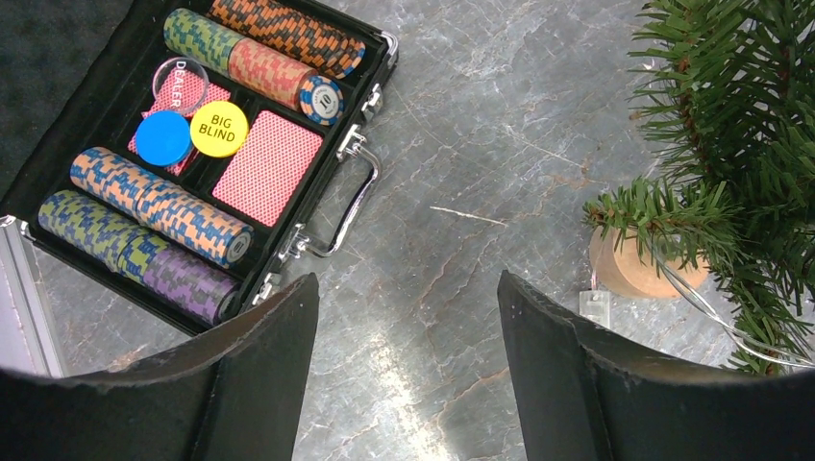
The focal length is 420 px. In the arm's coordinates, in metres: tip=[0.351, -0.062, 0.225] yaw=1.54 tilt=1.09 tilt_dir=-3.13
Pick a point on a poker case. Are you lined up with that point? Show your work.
Poker case: at (100, 115)
Where the gripper would land if lowered straight down: (427, 303)
Error right in the image: about -0.283 m
Error up in the image: about 0.161 m
Image right, in the arm's axes = (cos(yaw), sin(yaw)) = (cos(1.54), sin(1.54)) = (0.031, 1.000)
Image up, in the arm's axes = (-sin(yaw), cos(yaw)) = (-1.000, 0.031)
Move = error right * image right + error up * image up = -0.283 * (0.031, 1.000) + 0.161 * (-1.000, 0.031) = (-0.170, -0.278) m
Target = tip + move = (0.351, -0.062) + (-0.170, -0.278) = (0.181, -0.340) m
Distance to move = sqrt((-0.170)^2 + (-0.278)^2) = 0.326 m
Lined up (within 0.02 m)? 0.326 >= 0.02, so no
